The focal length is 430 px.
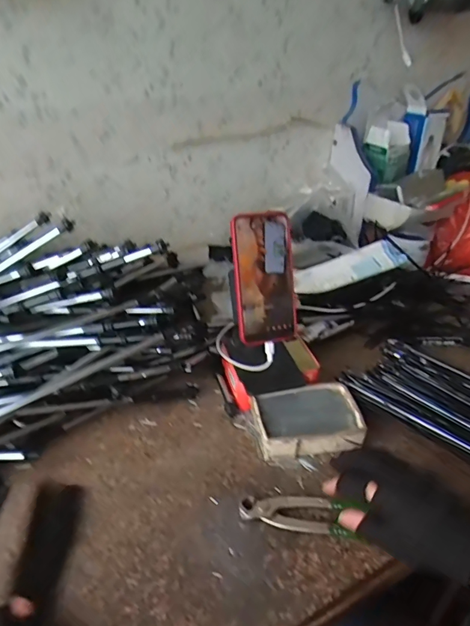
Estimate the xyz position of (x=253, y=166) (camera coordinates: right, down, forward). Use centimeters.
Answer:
(3.8, -30.4, 89.9)

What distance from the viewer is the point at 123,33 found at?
656mm

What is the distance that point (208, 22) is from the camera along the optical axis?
0.709 m

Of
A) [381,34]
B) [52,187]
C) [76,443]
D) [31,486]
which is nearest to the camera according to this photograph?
[31,486]

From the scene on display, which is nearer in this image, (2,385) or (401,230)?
(2,385)

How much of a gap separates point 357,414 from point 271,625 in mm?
250

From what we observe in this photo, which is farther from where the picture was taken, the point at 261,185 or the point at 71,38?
the point at 261,185

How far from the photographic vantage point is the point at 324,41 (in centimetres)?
82.2

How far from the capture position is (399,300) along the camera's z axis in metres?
0.804

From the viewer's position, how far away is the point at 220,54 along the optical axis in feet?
2.448

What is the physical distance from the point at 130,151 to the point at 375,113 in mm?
514

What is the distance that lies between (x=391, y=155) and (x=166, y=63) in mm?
498

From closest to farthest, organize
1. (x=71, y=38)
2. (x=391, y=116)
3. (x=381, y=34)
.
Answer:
(x=71, y=38) < (x=381, y=34) < (x=391, y=116)

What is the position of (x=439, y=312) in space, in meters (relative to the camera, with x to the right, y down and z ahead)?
(0.368, -0.001, 0.782)

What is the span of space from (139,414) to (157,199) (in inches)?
17.13

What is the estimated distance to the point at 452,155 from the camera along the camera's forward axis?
1.015m

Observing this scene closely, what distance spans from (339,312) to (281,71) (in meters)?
0.460

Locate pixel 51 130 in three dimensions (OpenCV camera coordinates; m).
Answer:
(-0.288, -0.287, 0.681)

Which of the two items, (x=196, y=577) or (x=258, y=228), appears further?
(x=258, y=228)

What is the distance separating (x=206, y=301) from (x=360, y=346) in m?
0.286

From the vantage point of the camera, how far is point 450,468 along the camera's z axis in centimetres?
52.7

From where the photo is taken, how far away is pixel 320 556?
1.434 feet

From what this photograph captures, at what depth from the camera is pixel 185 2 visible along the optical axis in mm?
677
